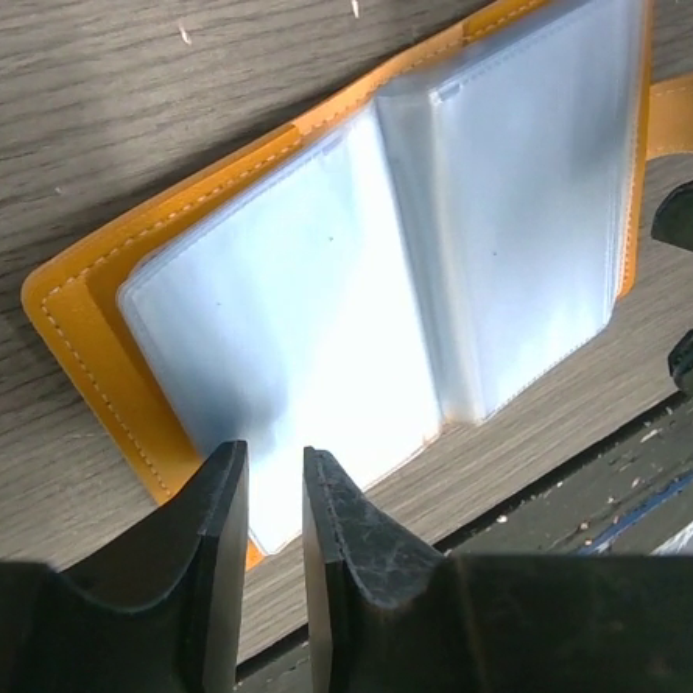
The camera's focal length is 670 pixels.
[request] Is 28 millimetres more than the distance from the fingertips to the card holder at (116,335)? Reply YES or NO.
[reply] NO.
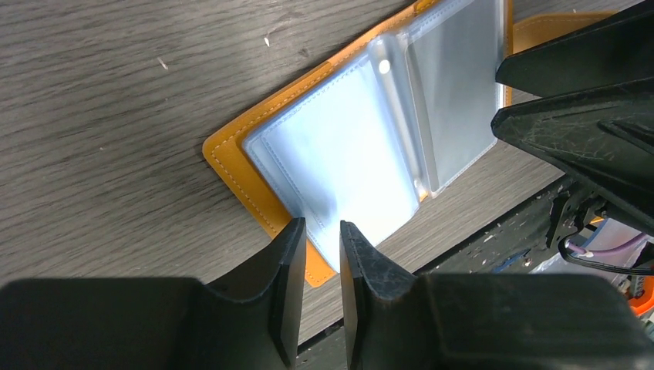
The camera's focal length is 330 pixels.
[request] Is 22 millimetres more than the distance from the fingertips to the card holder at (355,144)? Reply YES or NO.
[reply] NO.
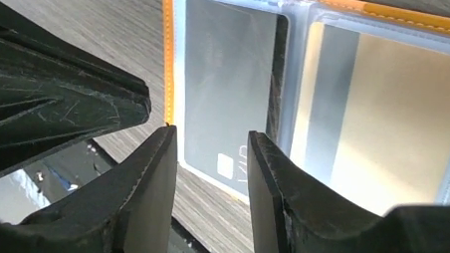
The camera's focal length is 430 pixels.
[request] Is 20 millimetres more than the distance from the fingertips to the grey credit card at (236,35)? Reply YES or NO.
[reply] NO.
